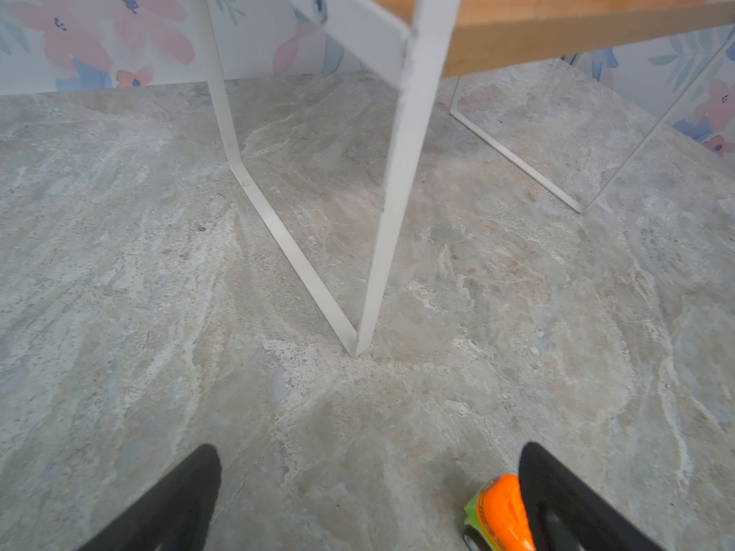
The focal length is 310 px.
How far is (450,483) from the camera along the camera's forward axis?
0.165 meters

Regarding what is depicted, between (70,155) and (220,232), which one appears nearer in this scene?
(220,232)

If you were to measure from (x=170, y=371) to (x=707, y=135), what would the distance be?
807mm

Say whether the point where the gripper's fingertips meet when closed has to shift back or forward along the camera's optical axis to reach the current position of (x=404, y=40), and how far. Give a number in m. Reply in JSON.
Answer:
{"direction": "back", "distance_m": 0.025}

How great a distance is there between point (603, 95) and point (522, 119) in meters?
0.227

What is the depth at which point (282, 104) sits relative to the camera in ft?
1.201

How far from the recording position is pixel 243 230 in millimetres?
247

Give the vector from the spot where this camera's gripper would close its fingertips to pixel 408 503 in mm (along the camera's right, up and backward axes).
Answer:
(21, -57, -64)

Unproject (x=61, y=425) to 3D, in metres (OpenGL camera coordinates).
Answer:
(-0.155, -0.071, -0.158)

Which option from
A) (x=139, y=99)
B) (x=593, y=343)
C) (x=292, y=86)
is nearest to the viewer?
(x=593, y=343)

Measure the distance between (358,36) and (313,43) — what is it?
42.7cm

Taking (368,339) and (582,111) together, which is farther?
(582,111)

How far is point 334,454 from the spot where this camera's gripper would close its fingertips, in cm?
8.4

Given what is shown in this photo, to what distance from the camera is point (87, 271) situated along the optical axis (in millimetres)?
209

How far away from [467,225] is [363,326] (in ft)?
0.553

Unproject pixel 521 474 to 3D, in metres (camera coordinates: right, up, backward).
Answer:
(0.046, -0.056, -0.092)

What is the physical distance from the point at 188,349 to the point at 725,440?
352mm

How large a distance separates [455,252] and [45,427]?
27.7 centimetres

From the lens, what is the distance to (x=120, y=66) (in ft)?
1.150

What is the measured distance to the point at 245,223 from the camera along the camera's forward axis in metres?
0.252

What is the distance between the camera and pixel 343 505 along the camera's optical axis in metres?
0.154

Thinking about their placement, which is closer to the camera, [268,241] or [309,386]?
[309,386]

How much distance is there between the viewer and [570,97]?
505 millimetres

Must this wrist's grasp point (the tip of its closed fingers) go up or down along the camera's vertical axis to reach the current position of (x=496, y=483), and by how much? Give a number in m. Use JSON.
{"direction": "down", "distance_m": 0.036}

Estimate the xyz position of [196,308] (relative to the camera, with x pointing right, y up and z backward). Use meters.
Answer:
(-0.112, -0.020, -0.204)

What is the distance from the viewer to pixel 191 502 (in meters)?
0.078

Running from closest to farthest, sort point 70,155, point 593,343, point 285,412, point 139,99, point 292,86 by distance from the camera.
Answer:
1. point 285,412
2. point 593,343
3. point 70,155
4. point 139,99
5. point 292,86
